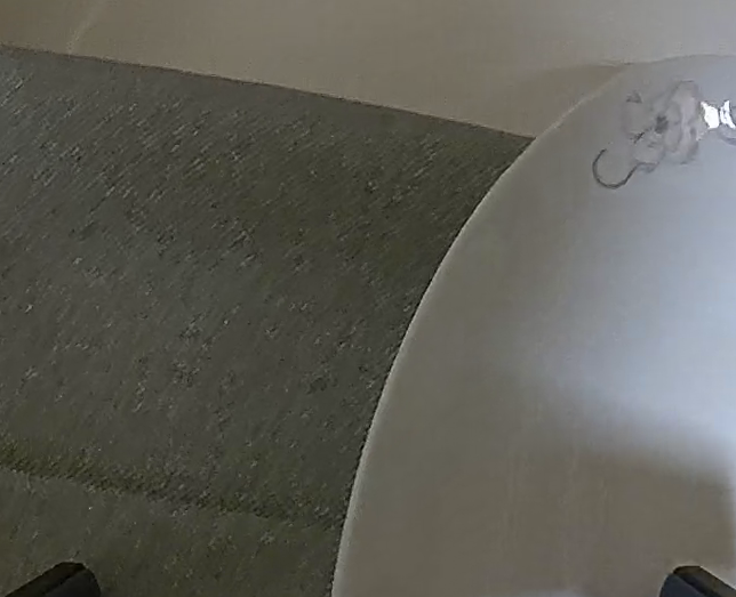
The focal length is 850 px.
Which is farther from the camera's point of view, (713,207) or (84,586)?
(713,207)

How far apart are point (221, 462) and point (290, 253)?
0.150 feet

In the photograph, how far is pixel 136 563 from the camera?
15.0cm

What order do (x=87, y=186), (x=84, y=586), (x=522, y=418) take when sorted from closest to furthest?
(x=84, y=586) → (x=522, y=418) → (x=87, y=186)

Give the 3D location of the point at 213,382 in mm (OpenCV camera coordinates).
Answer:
(-31, 16, 166)

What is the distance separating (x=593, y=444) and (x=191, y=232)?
3.66 inches

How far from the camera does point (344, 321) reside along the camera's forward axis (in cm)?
17.1

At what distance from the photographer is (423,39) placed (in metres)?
0.212

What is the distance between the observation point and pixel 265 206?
18.0cm

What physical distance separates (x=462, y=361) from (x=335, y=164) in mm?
59

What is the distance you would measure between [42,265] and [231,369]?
48mm

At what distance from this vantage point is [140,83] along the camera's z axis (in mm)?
189

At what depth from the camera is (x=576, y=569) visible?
0.147 metres

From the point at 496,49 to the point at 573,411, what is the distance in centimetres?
10.3

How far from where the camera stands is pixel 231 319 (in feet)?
0.561

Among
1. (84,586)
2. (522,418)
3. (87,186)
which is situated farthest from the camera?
(87,186)

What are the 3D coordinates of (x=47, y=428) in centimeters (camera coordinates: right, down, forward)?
(-6.4, 2.5, 16.0)

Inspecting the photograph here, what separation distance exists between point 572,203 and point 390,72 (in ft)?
0.222

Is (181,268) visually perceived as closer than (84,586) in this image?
No

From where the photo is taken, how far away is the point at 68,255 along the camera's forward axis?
174 millimetres

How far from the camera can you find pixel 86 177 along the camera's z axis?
0.593 feet

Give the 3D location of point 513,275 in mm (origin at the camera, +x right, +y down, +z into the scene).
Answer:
(27, -4, 154)

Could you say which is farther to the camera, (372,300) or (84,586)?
(372,300)
